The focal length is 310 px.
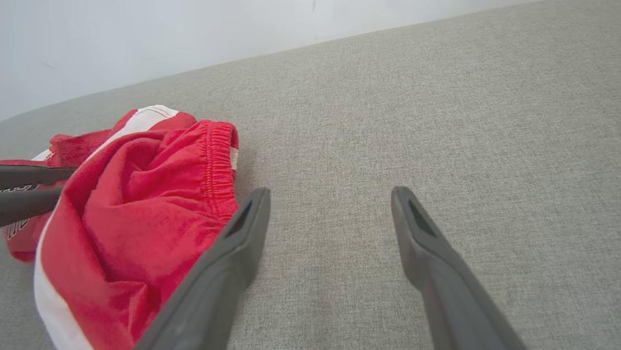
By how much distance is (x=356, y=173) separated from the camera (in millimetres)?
213

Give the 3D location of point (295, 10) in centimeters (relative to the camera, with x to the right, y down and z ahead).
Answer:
(-2.5, -27.6, 50.4)

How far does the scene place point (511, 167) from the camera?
7.30 inches

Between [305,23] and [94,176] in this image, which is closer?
[94,176]

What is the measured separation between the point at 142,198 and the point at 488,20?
38.1 cm

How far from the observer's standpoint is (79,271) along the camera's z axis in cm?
16.1

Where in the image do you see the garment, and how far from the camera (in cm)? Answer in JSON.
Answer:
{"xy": [129, 227], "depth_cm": 16.6}

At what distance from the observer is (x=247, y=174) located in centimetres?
24.1

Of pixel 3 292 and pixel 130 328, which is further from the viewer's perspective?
pixel 3 292

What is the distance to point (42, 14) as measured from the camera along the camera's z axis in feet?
1.824

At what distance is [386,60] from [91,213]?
27.2cm

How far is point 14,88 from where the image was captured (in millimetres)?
685

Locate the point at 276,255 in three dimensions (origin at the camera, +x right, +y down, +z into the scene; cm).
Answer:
(-2.1, 5.0, 19.4)

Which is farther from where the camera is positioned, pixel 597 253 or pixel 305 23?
pixel 305 23

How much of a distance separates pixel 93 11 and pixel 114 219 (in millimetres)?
558

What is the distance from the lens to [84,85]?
0.660 m

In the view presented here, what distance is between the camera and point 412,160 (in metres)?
0.208

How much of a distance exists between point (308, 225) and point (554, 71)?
0.786 ft
